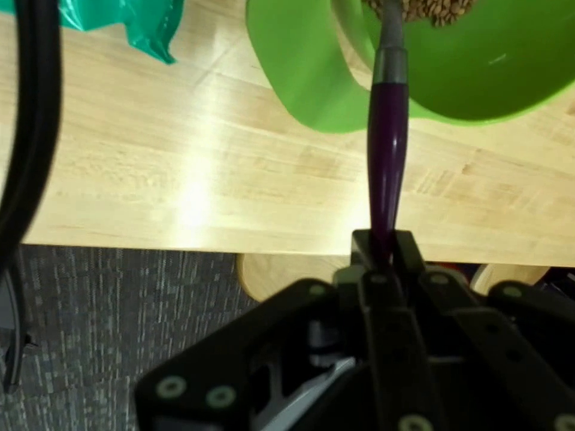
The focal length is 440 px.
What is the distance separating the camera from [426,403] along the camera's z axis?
0.072 meters

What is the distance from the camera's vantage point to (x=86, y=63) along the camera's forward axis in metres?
0.218

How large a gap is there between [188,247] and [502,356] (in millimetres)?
251

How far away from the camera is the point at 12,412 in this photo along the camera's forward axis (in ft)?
5.645

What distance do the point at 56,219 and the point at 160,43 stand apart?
13.0 cm

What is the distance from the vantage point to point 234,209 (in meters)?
0.306

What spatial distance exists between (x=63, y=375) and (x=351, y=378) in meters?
1.925

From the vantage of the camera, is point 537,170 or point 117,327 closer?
point 537,170

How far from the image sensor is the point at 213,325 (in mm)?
1894

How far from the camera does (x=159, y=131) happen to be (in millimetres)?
252

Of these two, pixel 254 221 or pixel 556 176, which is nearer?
pixel 254 221

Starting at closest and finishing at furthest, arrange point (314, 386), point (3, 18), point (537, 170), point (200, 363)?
point (200, 363)
point (314, 386)
point (3, 18)
point (537, 170)

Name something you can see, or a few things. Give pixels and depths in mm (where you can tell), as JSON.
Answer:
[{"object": "grains", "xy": [445, 11]}, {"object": "bowl", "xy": [492, 84]}, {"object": "spoon", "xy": [387, 137], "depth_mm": 152}]

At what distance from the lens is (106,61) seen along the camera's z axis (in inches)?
8.68

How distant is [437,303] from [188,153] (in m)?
0.191

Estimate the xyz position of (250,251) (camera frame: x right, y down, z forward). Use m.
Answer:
(-0.028, 0.028, 0.337)

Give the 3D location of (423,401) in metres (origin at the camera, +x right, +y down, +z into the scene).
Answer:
(0.023, 0.031, 0.073)

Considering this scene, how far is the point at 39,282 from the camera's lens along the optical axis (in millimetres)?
1403
